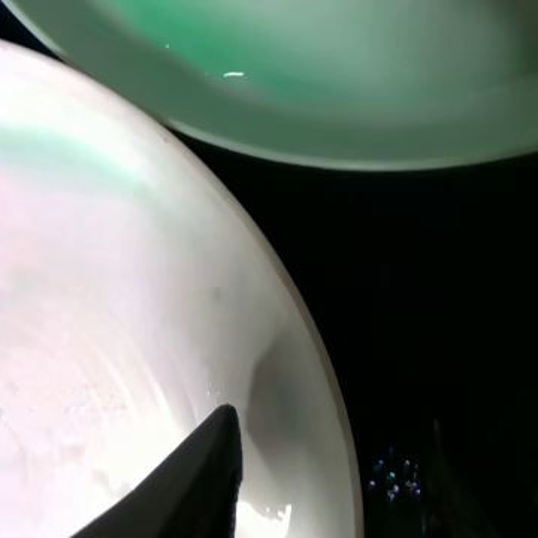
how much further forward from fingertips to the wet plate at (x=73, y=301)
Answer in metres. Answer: 0.027 metres more.
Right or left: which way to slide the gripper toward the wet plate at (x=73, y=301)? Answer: Left, I think.
